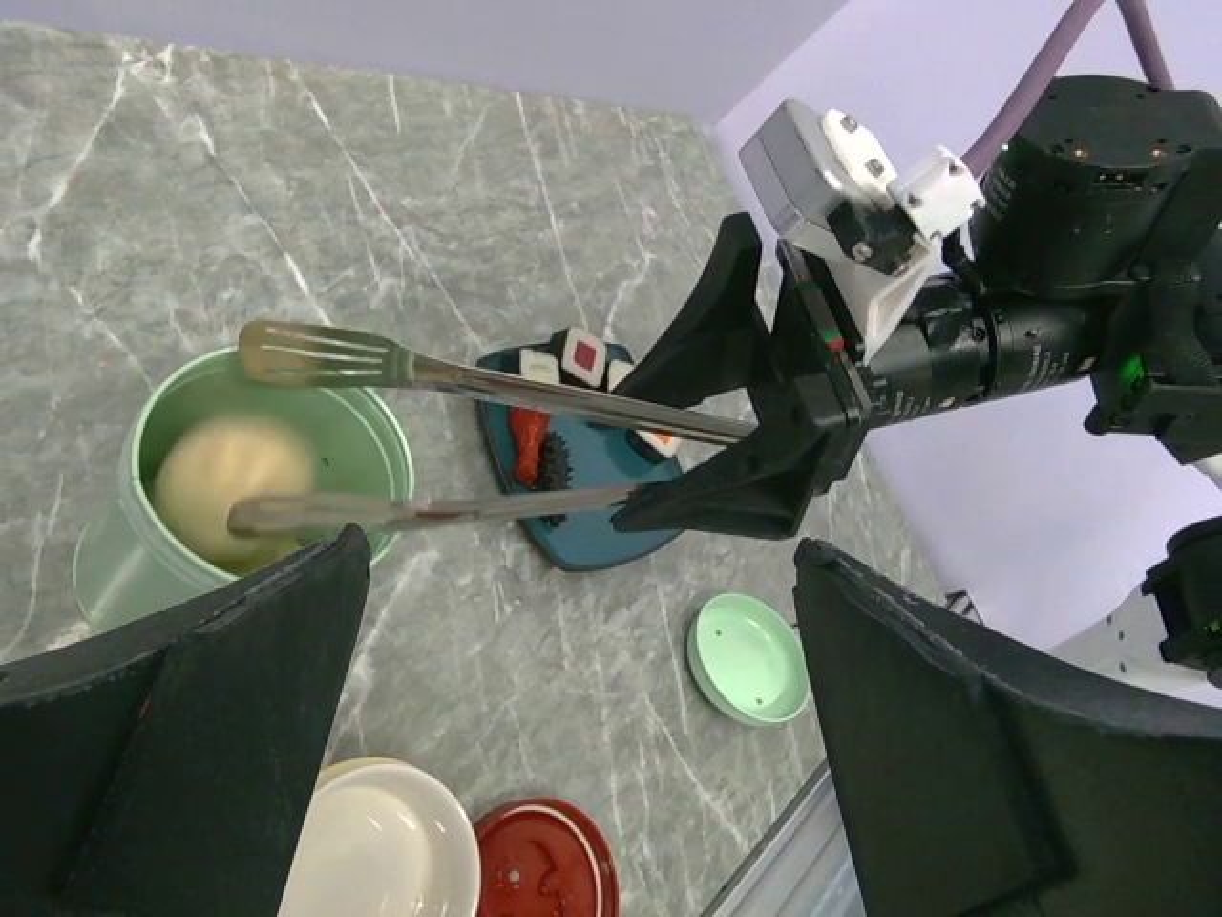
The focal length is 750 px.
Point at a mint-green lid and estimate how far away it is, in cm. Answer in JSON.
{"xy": [751, 654], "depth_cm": 63.6}
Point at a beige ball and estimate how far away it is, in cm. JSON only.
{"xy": [226, 476], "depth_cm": 32.0}
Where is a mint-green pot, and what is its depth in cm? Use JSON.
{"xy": [373, 444], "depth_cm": 34.3}
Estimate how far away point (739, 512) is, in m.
0.322
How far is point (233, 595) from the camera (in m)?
0.108
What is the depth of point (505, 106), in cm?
72.4
